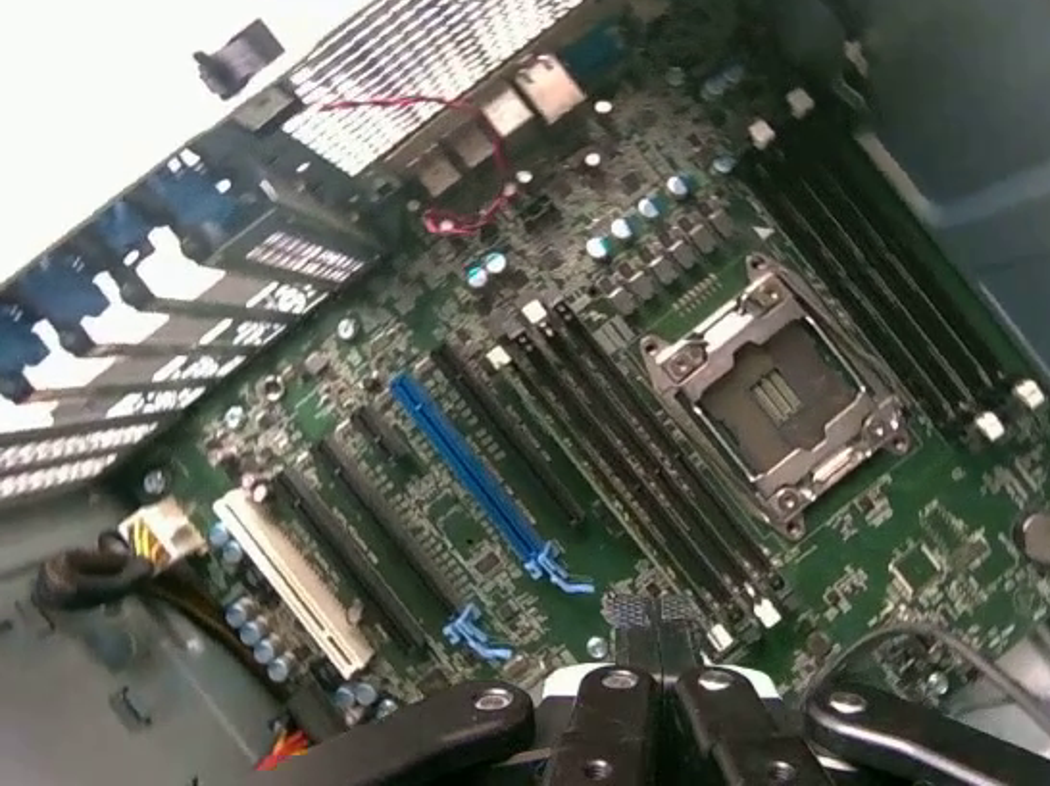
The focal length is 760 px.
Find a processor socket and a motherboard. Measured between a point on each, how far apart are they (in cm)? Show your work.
Processor socket: pixel (772, 373), depth ~ 31.4 cm
Motherboard: pixel (699, 371), depth ~ 30.6 cm
Gap across the image ~ 3.1 cm
Depth gap = 31.4 - 30.6 = 0.8 cm
Total distance = sqrt(gap across the image**2 + depth gap**2) = sqrt(3.1**2 + 0.8**2) = 3.2 cm
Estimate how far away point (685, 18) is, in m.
0.32
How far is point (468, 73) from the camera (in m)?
0.27
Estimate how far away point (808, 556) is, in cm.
31.3
